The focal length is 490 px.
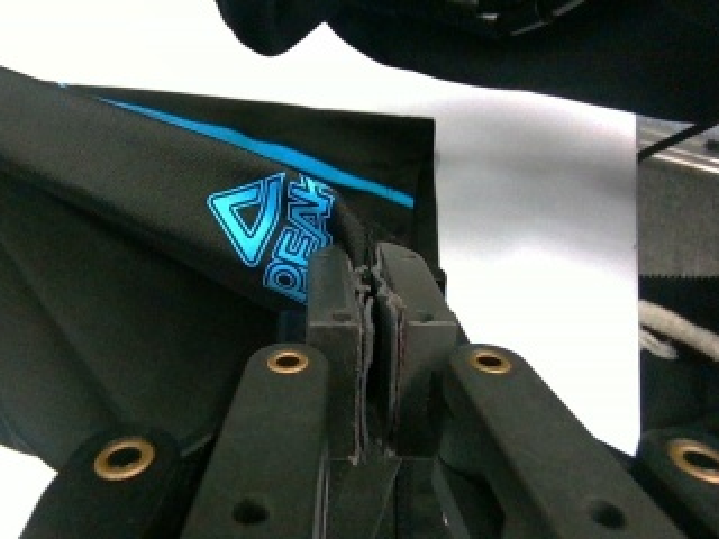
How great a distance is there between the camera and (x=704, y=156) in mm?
1088

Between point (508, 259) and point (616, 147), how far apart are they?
4.24 inches

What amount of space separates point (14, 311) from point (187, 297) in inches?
3.16

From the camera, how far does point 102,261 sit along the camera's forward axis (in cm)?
22.1

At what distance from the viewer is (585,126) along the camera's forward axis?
0.985 ft

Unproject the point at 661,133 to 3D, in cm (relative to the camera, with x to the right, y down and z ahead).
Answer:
(63.3, -28.7, 108.5)

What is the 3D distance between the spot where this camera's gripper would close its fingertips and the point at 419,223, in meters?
0.14

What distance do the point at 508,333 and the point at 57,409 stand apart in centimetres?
20.1

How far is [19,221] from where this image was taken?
0.23m

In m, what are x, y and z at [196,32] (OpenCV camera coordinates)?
(-0.112, -0.163, 0.323)

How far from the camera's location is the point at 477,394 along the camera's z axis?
68 millimetres

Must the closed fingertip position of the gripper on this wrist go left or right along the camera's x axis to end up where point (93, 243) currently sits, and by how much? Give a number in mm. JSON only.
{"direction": "left", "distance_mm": 129}

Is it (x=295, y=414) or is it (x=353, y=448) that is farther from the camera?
(x=353, y=448)

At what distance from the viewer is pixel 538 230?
0.855ft

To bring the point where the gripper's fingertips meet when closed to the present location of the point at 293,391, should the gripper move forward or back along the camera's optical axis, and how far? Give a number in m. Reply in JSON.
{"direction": "back", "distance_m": 0.046}

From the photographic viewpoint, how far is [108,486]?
5.1 centimetres

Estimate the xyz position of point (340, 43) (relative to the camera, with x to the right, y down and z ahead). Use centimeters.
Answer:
(-1.3, -15.1, 32.5)

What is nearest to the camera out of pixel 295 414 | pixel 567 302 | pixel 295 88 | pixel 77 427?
pixel 295 414

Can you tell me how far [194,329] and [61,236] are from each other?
84 millimetres

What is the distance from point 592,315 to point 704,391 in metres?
0.09

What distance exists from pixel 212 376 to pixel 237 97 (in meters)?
0.17

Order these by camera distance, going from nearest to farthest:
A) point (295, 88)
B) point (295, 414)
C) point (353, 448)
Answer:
point (295, 414) → point (353, 448) → point (295, 88)

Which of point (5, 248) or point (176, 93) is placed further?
point (176, 93)

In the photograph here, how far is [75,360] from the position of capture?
202 mm

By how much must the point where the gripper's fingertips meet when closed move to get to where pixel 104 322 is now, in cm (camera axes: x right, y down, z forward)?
(-11.5, 1.7, 9.7)

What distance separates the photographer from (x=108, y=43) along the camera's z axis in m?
0.31

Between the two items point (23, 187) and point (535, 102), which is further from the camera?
point (535, 102)
